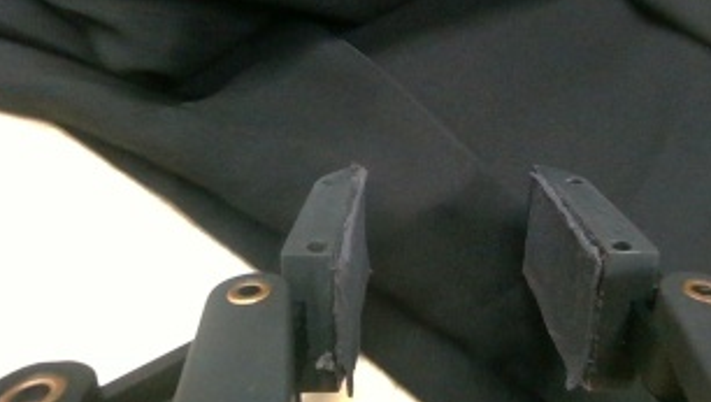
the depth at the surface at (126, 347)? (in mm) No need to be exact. about 110 millimetres
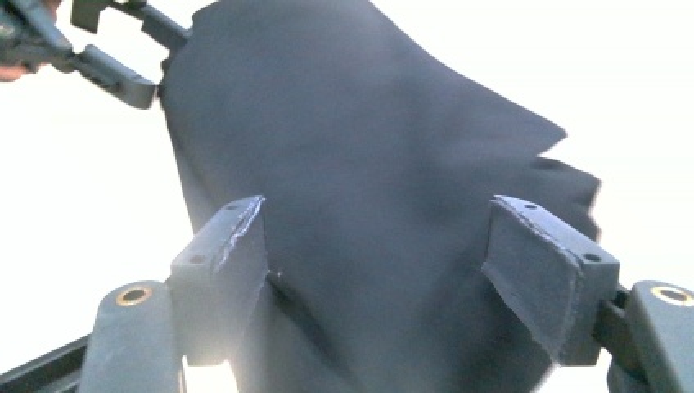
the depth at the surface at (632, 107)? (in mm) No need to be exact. about 226 millimetres
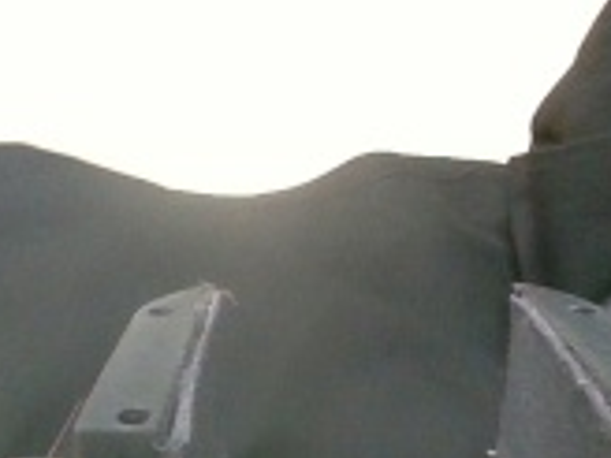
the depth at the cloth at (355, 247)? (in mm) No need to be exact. about 252 millimetres
